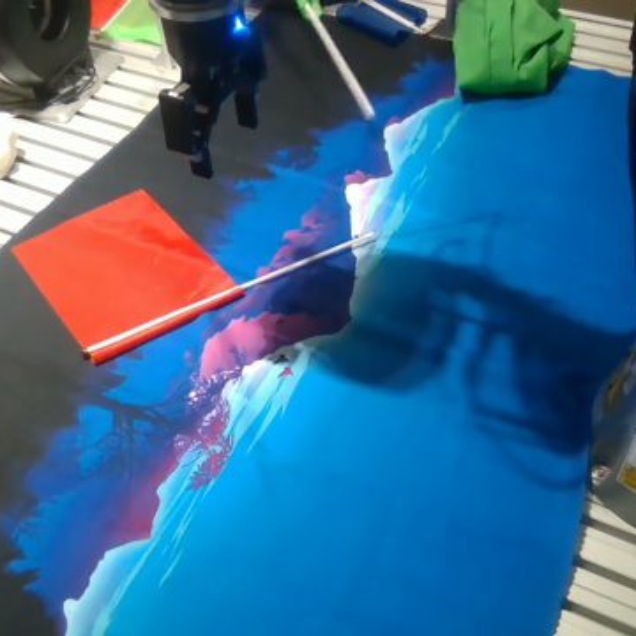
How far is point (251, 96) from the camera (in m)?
0.823
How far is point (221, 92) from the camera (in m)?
0.749
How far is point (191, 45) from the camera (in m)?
0.701
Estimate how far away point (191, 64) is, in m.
0.715
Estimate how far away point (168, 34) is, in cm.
70.7
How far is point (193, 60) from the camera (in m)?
0.712
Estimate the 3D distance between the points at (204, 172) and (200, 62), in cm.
11.2
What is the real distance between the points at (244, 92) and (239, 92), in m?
0.007
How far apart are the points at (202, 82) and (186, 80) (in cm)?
1.5
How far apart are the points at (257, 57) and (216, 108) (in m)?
0.086
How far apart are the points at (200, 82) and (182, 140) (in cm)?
5.4
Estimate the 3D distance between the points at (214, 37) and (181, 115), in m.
0.073
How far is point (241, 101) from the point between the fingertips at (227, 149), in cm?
5.2
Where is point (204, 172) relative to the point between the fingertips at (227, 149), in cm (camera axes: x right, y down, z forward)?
-1.7, 3.0, -3.9
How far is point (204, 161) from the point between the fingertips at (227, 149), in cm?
5.3
